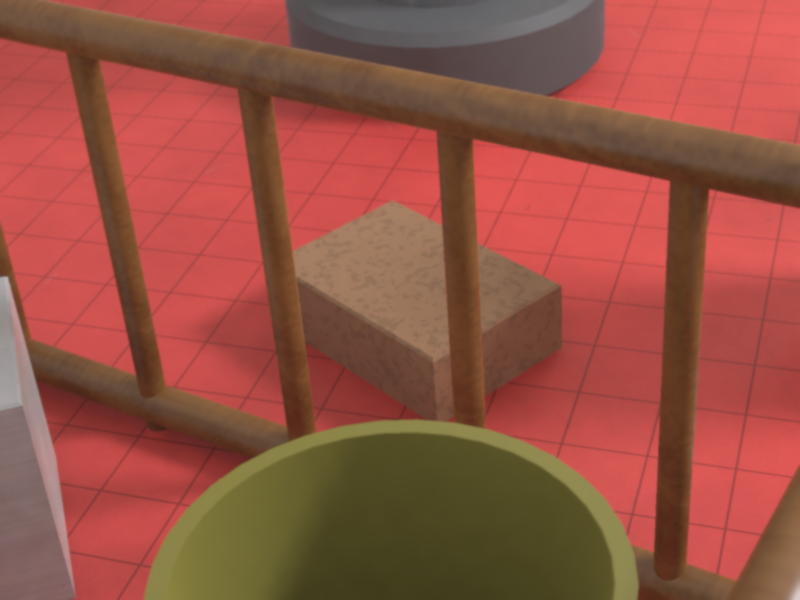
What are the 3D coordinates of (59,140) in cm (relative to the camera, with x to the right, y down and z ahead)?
(-13.0, -6.1, 53.8)

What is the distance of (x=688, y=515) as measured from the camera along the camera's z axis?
303 millimetres

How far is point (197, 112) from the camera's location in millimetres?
550

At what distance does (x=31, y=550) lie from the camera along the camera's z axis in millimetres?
324

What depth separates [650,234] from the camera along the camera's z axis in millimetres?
453

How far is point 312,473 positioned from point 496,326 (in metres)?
0.172

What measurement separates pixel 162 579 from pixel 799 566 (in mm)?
83

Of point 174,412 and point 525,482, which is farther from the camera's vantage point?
point 174,412

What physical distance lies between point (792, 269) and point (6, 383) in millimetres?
241

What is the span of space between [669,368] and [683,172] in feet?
0.150

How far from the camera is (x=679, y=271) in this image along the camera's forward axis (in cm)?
26.7

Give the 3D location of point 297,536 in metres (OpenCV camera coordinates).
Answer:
(-0.016, 0.036, 0.216)

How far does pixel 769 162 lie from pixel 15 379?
0.548 ft

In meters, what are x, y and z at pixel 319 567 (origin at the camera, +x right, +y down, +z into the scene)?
(-0.013, 0.042, 0.220)

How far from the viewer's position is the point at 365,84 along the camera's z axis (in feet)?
0.928

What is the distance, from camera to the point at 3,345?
32.1cm

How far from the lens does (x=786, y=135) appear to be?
502mm

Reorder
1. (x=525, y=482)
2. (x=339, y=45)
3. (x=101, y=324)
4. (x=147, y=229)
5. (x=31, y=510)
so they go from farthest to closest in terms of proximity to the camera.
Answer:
(x=339, y=45) → (x=147, y=229) → (x=101, y=324) → (x=31, y=510) → (x=525, y=482)

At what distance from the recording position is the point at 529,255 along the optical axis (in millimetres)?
448

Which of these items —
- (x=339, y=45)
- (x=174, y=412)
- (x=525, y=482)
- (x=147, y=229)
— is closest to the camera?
(x=525, y=482)

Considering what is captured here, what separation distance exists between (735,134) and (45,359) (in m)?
0.222

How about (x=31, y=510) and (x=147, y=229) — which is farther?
(x=147, y=229)

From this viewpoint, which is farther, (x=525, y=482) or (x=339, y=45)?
(x=339, y=45)
